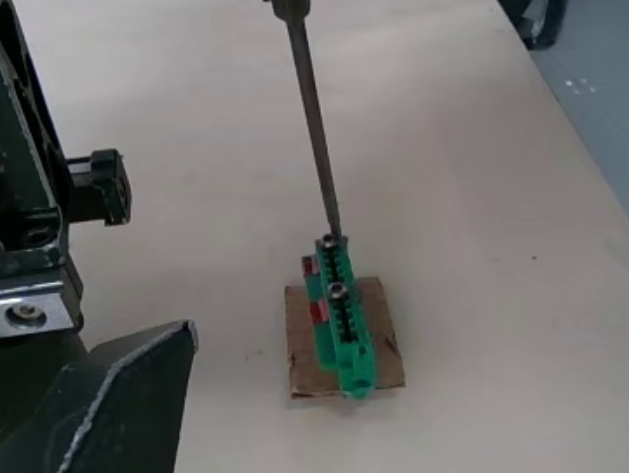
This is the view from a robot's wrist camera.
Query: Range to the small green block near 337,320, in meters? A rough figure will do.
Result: Maybe 0.17 m.
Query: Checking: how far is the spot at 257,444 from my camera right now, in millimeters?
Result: Around 159 mm.
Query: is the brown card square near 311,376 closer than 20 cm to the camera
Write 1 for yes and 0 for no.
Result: 1
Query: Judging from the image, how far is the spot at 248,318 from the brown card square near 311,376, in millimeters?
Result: Close to 28 mm.
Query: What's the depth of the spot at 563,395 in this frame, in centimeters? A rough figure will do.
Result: Roughly 16 cm.
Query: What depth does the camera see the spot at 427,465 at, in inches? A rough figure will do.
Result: The depth is 6 in.
